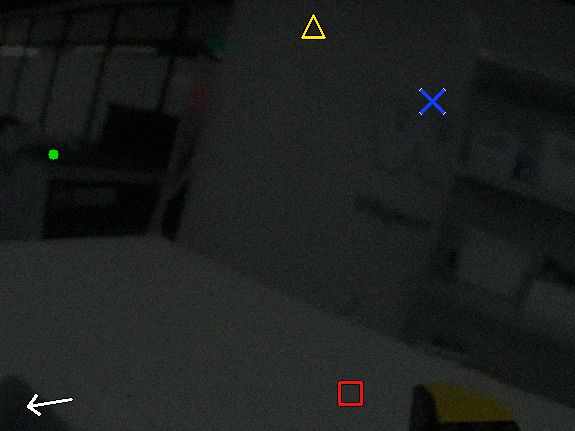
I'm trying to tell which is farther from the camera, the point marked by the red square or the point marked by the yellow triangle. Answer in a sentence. I think the point marked by the yellow triangle.
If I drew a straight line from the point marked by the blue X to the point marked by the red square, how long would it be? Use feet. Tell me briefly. Somewhere around 7.3 feet.
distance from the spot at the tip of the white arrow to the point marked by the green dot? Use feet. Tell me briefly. Somewhere around 7.4 feet.
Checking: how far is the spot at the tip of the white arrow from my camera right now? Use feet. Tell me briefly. Close to 0.9 feet.
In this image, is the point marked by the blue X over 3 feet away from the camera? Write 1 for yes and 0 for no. 1
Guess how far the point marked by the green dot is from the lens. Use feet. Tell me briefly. 7.0 feet, roughly.
